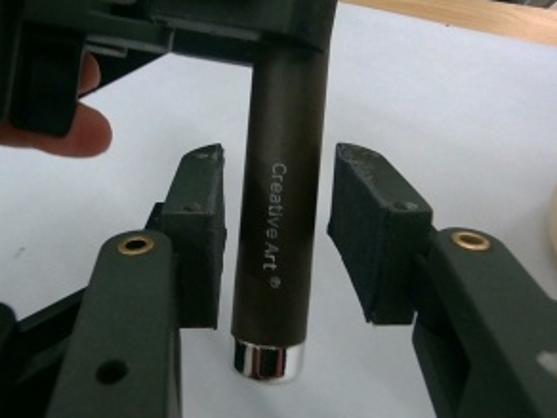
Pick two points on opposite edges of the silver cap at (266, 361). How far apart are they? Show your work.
Actual span ≈ 1.5 cm
Endpoints: (236, 360), (301, 363)
Apparent span = sqrt((301 - 236)^2 + (363 - 360)^2) = 65 px
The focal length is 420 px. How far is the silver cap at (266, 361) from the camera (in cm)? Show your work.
Depth = focal length * actual span / apparent span = 420 * 1.5 / 65 = 9.7 cm
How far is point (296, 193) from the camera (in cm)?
9.8
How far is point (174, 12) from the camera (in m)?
0.084
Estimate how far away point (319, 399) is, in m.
0.160
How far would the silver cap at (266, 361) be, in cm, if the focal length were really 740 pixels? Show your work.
Depth = focal length * actual span / apparent span = 740 * 1.5 / 65 = 17.1 cm
